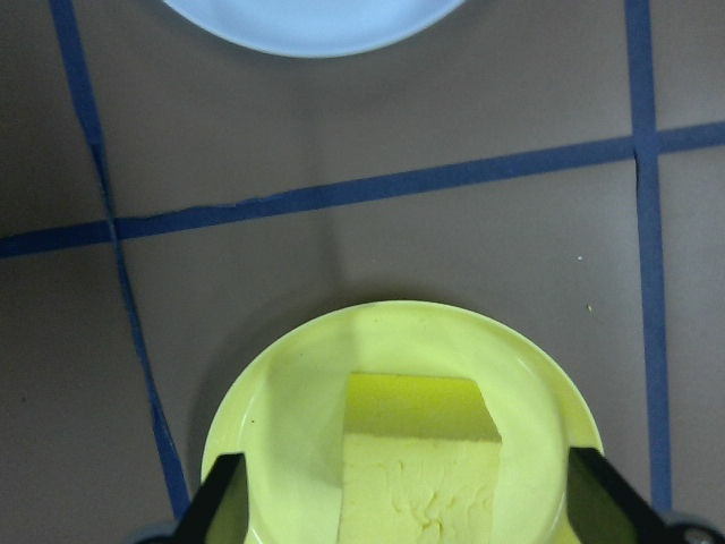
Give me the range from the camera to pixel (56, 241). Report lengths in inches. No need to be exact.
10
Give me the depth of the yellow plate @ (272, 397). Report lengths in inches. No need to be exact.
10
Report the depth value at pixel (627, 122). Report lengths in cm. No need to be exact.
24
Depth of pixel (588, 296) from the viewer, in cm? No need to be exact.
25
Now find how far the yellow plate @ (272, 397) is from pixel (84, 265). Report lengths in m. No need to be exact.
0.11
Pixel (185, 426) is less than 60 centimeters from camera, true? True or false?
true
